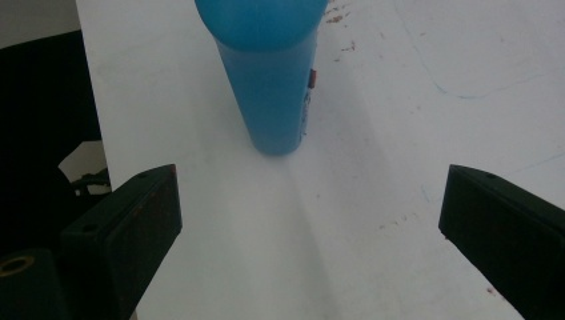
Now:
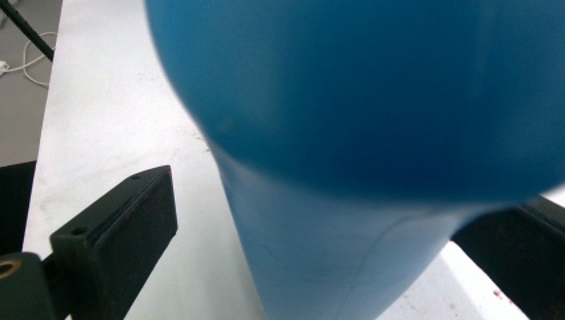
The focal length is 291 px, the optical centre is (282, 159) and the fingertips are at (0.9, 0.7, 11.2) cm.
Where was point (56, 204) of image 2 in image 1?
[107, 70]
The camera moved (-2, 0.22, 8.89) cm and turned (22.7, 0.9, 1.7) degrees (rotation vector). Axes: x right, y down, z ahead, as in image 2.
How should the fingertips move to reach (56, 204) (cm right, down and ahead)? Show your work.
In image 1: (107, 70)
Lens distortion: small
With the camera's turn undone = (107, 70) rotated by (-22.7, -0.9, -1.7) degrees = (106, 193)
Disparity in x = 106 − 56 = 50 px
Pixels from centre = 106 − 282 = -176 px
Depth = (focal length × move right − pixels from centre × move ahead) ÷ disparity = (291 × (-2) − (-176) × 8.89) ÷ 50 = (-582 − (-1564.64)) ÷ 50 = 982.64 ÷ 50 = 19.7 cm
Right of the camera ≈ -15.5 cm
Down from the camera ≈ 3.1 cm
Offset = (right, down, depth) − fingertips = (-15.5, 3.1, 19.7) − (0.9, 0.7, 11.2) = (-16.4, 2.4, 8.5) cm
Would closing now pinch that exact spot? no
